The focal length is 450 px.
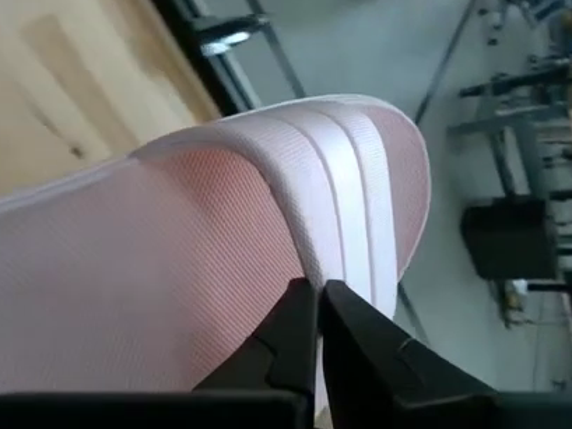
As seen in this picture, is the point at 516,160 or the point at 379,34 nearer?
the point at 379,34

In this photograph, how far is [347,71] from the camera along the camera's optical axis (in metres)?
2.33

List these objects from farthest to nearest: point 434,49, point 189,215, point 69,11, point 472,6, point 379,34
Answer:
point 472,6 → point 434,49 → point 379,34 → point 69,11 → point 189,215

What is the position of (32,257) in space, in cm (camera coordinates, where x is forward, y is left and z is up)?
(13.0, 7.3, -1.3)

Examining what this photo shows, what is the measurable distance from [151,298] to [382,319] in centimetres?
8.6

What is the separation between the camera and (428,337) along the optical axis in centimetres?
279.8

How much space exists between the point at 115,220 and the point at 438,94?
348.2cm

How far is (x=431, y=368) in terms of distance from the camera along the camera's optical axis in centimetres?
6.4

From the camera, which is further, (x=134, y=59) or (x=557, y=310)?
(x=557, y=310)

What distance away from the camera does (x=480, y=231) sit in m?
3.38

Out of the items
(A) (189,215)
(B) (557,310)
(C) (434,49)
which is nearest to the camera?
(A) (189,215)

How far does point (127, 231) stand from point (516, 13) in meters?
4.99

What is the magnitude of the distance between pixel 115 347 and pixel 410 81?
3054 mm

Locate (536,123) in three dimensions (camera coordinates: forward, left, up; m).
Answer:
(3.433, -1.899, 0.688)

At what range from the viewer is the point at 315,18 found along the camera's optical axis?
215.7 cm

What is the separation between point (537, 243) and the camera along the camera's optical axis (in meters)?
3.27

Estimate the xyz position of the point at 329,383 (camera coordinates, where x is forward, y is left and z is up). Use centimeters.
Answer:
(8.8, -0.9, -3.3)

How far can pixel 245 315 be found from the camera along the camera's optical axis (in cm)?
14.8

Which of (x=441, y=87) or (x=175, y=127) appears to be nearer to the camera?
(x=175, y=127)

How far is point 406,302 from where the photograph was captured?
8.574ft

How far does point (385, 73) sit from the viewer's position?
2.67 metres

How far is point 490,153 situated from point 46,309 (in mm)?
4465

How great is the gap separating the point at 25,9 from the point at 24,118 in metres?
0.06
